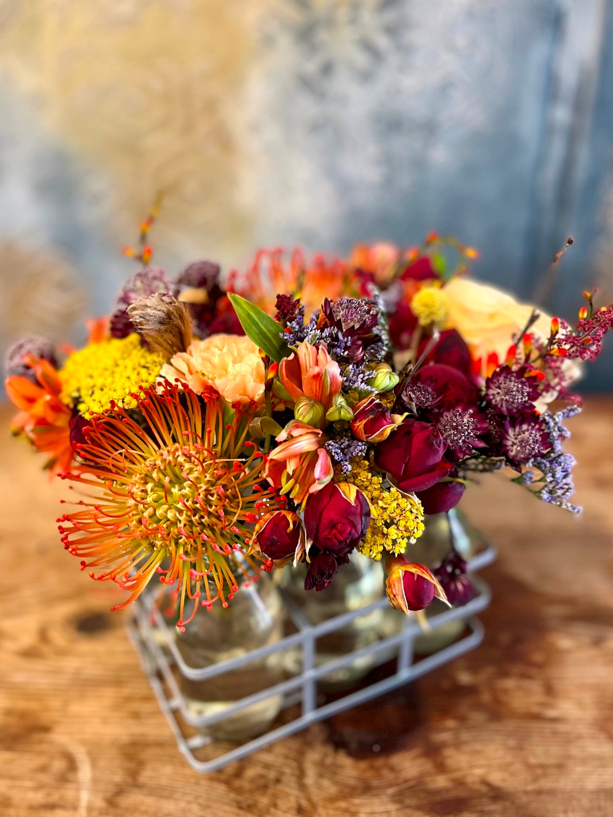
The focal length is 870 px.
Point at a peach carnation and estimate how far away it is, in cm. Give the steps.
Position in the image: (220, 367)
Edge pixels: (165, 363), (264, 374)
Span in pixels = sqrt((264 - 165)^2 + (374 - 363)^2) = 100 px
Physical span ≈ 4.9 cm
Distance from the camera = focal length * physical span / span in pixels = 870 * 4.9 / 100 = 42.6 cm
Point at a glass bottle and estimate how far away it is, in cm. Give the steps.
Position in the image: (234, 642)
Edge pixels: (222, 739), (249, 582)
Span in pixels = sqrt((249 - 222)^2 + (739 - 582)^2) = 159 px
Physical span ≈ 9.5 cm
Distance from the camera = focal length * physical span / span in pixels = 870 * 9.5 / 159 = 52.0 cm
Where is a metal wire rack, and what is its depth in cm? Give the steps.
Position in the image: (302, 680)
Edge pixels: (159, 697), (482, 628)
Span in pixels = sqrt((482 - 159)^2 + (697 - 628)^2) = 330 px
Physical span ≈ 21.3 cm
Distance from the camera = focal length * physical span / span in pixels = 870 * 21.3 / 330 = 56.2 cm
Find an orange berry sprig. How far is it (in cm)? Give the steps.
Position in the image: (142, 236)
Edge pixels: (136, 261), (160, 193)
Span in pixels = sqrt((160 - 136)^2 + (261 - 193)^2) = 72 px
Physical span ≈ 4.2 cm
Distance from the camera = focal length * physical span / span in pixels = 870 * 4.2 / 72 = 50.8 cm
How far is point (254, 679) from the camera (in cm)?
52.7
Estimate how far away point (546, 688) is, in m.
0.575
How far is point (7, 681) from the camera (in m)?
0.576
